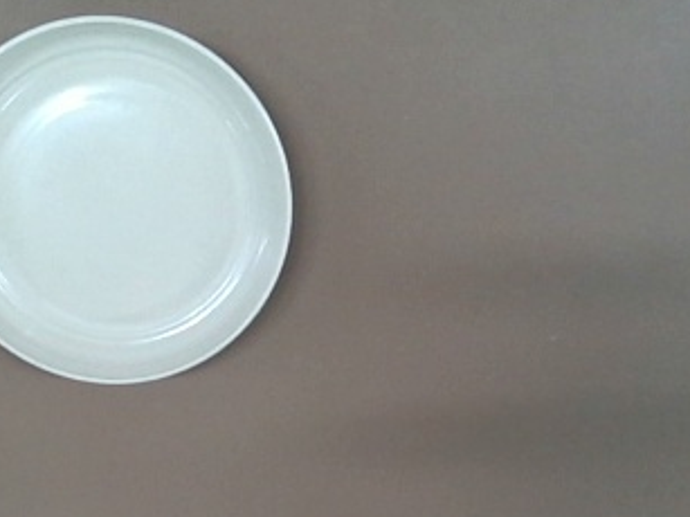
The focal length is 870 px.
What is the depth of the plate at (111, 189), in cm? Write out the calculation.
Actual span: about 20.0 cm
Edge pixels: (109, 16), (109, 383)
Span in pixels = 383 - 16 = 367 px
Distance = focal length * actual span / span in pixels = 870 * 20.0 / 367 = 47.4 cm
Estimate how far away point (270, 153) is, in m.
0.470
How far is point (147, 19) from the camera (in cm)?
46.4
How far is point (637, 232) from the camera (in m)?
0.510
